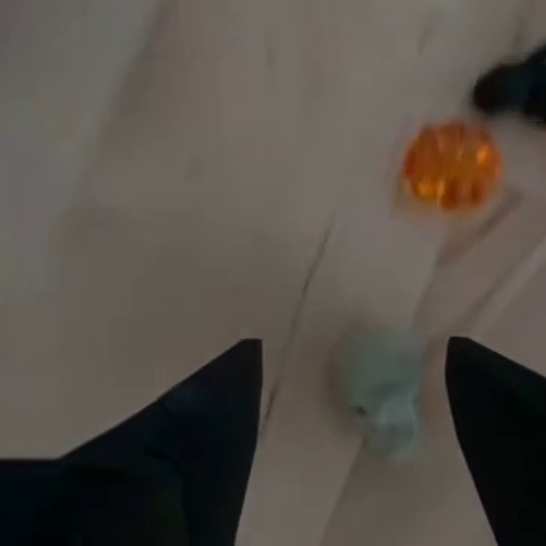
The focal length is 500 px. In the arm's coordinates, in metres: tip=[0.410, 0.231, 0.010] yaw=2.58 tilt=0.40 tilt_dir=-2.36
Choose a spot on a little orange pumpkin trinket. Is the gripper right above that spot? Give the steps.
Little orange pumpkin trinket: at (449, 172)
Where the gripper would land: (335, 350)
Error right in the image ≈ 0.027 m
Error up in the image ≈ 0.045 m
Image right, in the arm's axes = (cos(yaw), sin(yaw)) = (cos(2.58), sin(2.58)) = (-0.846, 0.533)
Image up, in the arm's axes = (-sin(yaw), cos(yaw)) = (-0.533, -0.846)
Move = error right * image right + error up * image up = 0.027 * (-0.846, 0.533) + 0.045 * (-0.533, -0.846) = (-0.047, -0.024) m
New position = tip + move = (0.410, 0.231) + (-0.047, -0.024) = (0.363, 0.207) m
Distance to move = sqrt((-0.047)^2 + (-0.024)^2) = 0.053 m
Lined up (within 0.02 m)? 0.053 >= 0.02, so no
